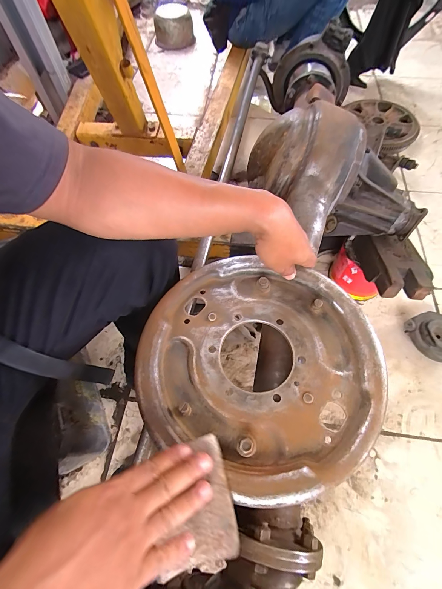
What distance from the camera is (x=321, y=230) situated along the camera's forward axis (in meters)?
0.472

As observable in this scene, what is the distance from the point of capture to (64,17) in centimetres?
54.9

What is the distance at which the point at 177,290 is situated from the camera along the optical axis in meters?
0.390

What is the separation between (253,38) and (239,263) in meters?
1.095

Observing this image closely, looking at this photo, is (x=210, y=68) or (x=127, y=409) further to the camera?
(x=210, y=68)

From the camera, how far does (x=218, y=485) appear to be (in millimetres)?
271

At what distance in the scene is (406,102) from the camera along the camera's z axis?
1.187m

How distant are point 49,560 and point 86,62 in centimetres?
87.3

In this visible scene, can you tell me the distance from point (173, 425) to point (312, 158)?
45.7 cm

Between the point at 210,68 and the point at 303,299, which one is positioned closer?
the point at 303,299

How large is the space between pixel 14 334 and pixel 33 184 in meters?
0.176

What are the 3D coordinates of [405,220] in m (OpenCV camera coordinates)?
(0.391, -0.158, 0.571)

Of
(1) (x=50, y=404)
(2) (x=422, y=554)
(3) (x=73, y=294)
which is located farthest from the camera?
(2) (x=422, y=554)

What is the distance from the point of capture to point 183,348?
0.360 metres

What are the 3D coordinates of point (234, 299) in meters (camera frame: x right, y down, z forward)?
(0.019, 0.008, 0.389)

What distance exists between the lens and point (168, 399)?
0.326 meters

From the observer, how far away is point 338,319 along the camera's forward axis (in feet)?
1.184

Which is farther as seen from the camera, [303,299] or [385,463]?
[385,463]

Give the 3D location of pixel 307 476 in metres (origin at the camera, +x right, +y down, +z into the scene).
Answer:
(0.087, 0.182, 0.270)

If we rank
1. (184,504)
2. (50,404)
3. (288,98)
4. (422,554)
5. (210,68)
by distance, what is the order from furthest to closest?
(210,68), (288,98), (422,554), (50,404), (184,504)

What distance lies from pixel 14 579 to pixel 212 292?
31.3 centimetres

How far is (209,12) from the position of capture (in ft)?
3.365

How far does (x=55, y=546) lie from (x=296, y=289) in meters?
0.352
